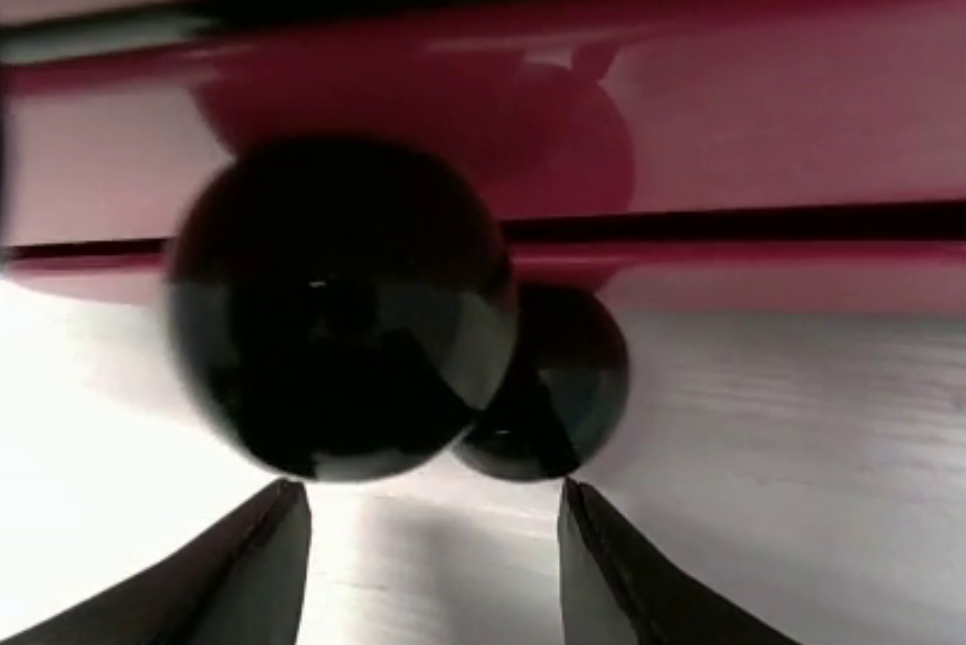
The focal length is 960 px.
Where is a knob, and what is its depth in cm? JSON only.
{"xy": [339, 266], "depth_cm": 7.2}
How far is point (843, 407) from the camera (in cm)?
15.6
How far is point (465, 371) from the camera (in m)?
0.079
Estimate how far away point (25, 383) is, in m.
0.214
